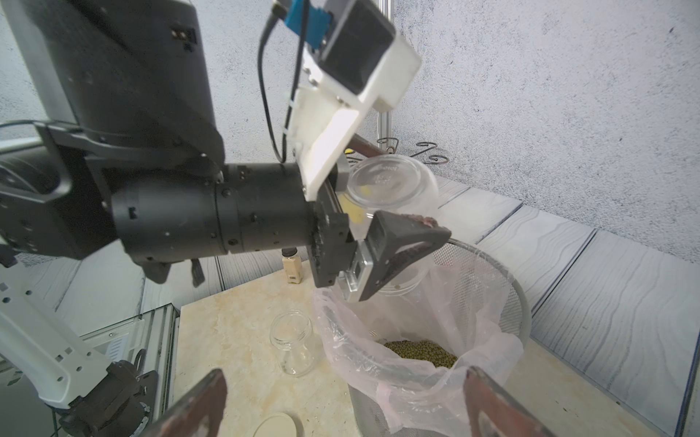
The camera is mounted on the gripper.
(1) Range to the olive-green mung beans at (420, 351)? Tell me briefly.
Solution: 44.3 cm.
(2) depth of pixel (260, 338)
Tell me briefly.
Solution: 56.5 cm.
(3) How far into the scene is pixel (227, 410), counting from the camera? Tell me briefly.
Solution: Roughly 44.5 cm from the viewpoint.
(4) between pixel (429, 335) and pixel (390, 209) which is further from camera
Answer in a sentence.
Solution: Pixel (429, 335) is more distant.
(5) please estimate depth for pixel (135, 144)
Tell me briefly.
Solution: Roughly 11.1 cm from the viewpoint.
